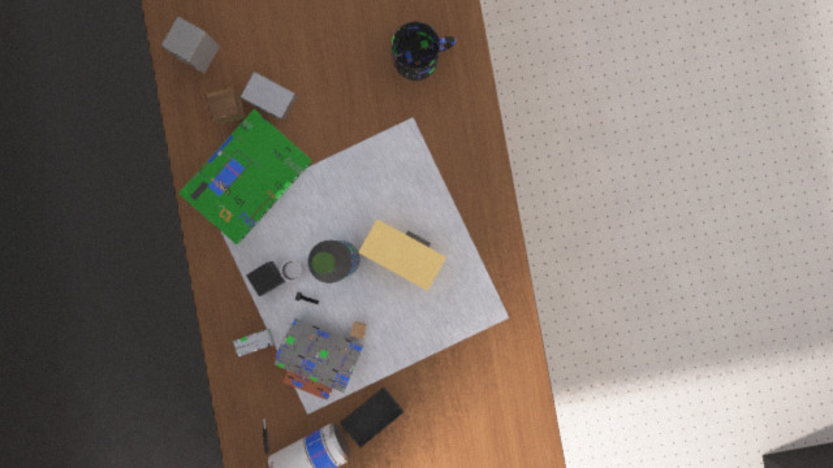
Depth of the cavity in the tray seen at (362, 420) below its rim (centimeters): 1.2
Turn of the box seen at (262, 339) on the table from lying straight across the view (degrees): 18
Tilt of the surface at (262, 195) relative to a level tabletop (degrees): 0
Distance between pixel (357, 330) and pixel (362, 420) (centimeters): 15.6
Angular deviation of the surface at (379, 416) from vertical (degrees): 89
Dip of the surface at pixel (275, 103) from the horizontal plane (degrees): 0
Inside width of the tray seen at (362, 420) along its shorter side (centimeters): 4.9
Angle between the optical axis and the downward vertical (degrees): 1
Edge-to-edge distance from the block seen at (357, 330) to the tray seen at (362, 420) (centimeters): 9.0
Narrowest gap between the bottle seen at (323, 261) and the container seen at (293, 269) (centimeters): 3.2
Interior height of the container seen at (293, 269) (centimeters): 1.8
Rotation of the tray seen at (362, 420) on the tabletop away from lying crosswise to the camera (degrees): 39
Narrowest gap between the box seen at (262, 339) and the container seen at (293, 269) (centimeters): 8.9
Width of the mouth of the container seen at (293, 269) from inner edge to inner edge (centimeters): 3.1
